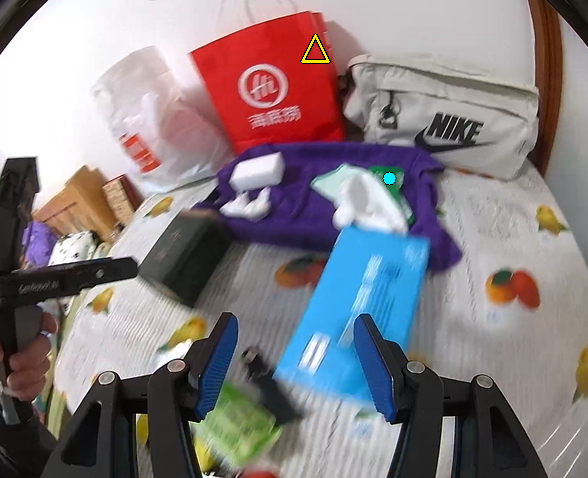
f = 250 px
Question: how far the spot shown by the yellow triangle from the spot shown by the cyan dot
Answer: The distance is about 9.6 inches.

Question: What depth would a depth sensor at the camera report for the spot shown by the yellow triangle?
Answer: Estimated at 12.1 inches.

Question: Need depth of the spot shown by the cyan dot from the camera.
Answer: That's 13.5 inches.

